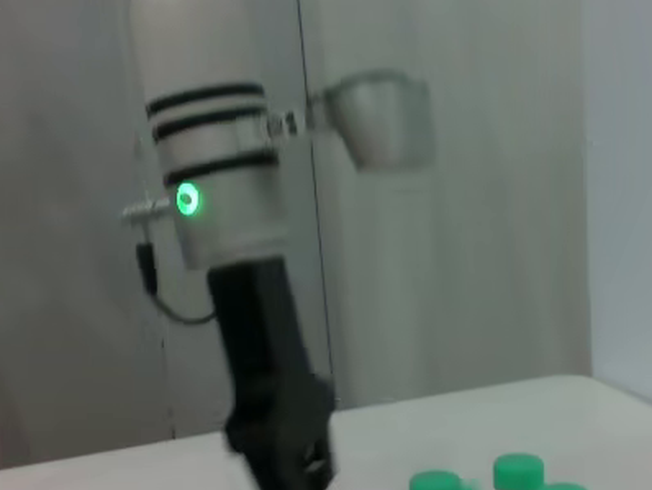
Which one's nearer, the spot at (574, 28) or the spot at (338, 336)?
spot at (574, 28)
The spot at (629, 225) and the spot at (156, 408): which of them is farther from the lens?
spot at (156, 408)
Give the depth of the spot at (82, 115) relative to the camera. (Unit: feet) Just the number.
6.9
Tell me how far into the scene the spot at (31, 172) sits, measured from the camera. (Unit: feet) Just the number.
6.9
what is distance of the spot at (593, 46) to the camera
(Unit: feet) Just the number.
2.9
